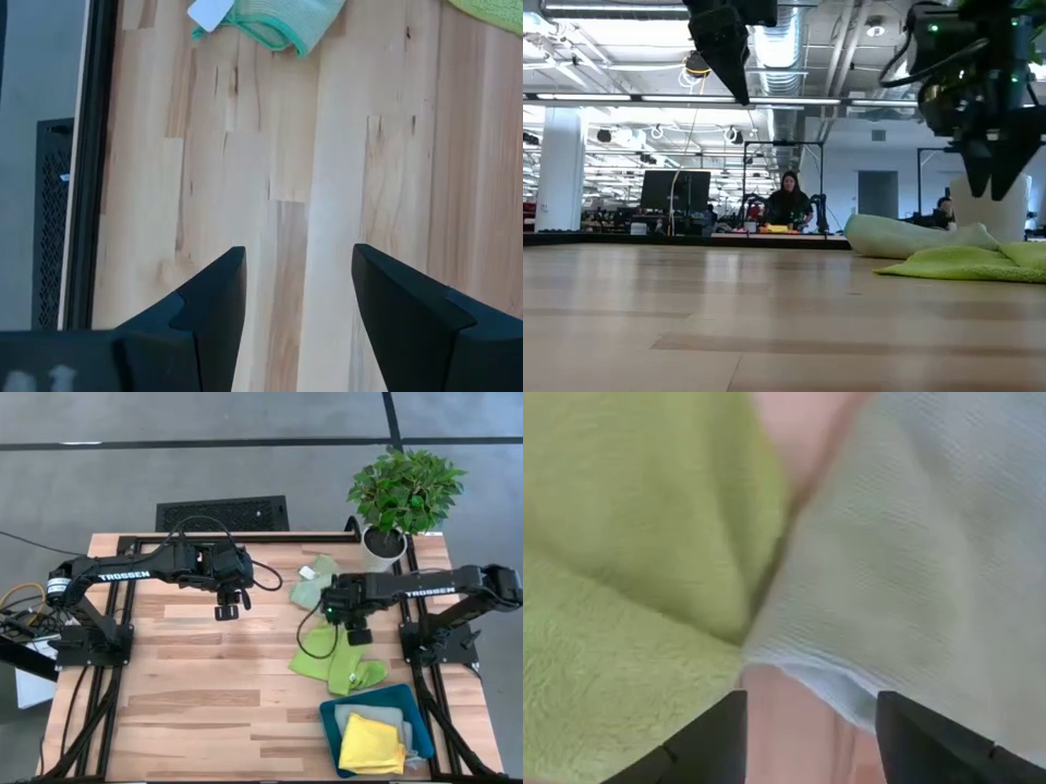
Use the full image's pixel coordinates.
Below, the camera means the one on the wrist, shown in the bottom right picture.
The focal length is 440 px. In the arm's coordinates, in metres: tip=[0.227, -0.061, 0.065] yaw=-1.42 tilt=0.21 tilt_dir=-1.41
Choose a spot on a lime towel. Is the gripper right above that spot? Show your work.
Lime towel: pixel (541, 589)
Spot straight below the gripper: (760, 612)
Offset right in the picture: about -0.078 m
Offset up in the picture: about 0.017 m
Picture right, in the arm's axes = (cos(yaw), sin(yaw)) = (cos(-1.42), sin(-1.42)) = (0.150, -0.989)
Picture up, in the arm's axes = (-sin(yaw), cos(yaw)) = (0.989, 0.150)
Move = offset right * picture right + offset up * picture up = -0.078 * (0.150, -0.989) + 0.017 * (0.989, 0.150) = (0.005, 0.080) m
New position = tip + move = (0.227, -0.061) + (0.005, 0.080) = (0.232, 0.019) m
Length of the move = sqrt(0.005^2 + 0.080^2) = 0.080 m
Lined up (within 0.02 m)? 0.080 >= 0.02, so no
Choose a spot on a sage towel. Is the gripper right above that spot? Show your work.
Sage towel: pixel (986, 562)
Spot straight below the gripper: (760, 612)
Offset right in the picture: about 0.107 m
Offset up in the picture: about 0.015 m
Picture right, in the arm's axes = (cos(yaw), sin(yaw)) = (cos(-1.42), sin(-1.42)) = (0.150, -0.989)
Picture up, in the arm's axes = (-sin(yaw), cos(yaw)) = (0.989, 0.150)
Move = offset right * picture right + offset up * picture up = 0.107 * (0.150, -0.989) + 0.015 * (0.989, 0.150) = (0.031, -0.104) m
New position = tip + move = (0.227, -0.061) + (0.031, -0.104) = (0.258, -0.165) m
Length of the move = sqrt(0.031^2 + (-0.104)^2) = 0.109 m
Lined up (within 0.02 m)? 0.109 >= 0.02, so no
